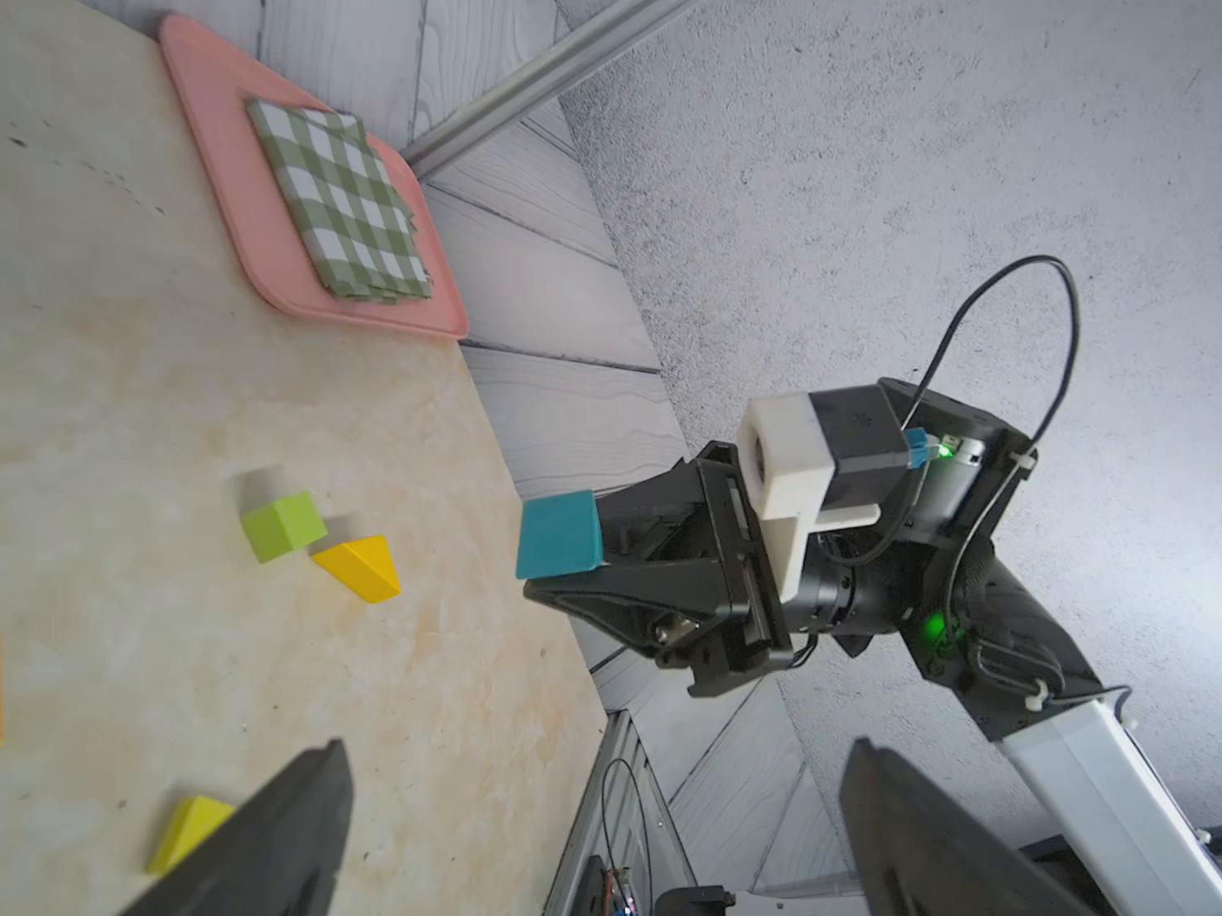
Depth-wise, of the pink tray and the green cube, the nearer is the green cube.
The z-distance from the camera to the teal block at <559, 530> is 209 mm.
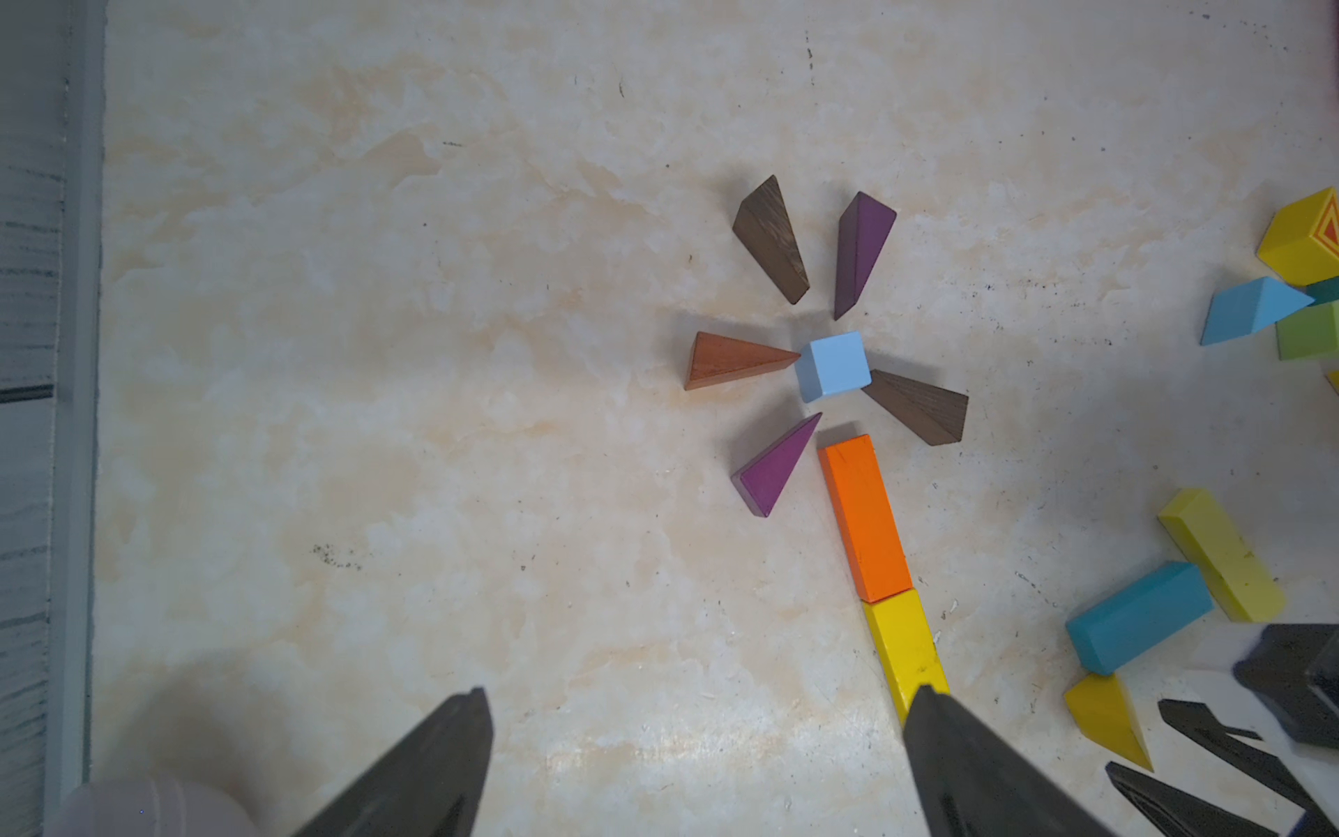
The z-distance from the camera to the orange bar is 271 mm.
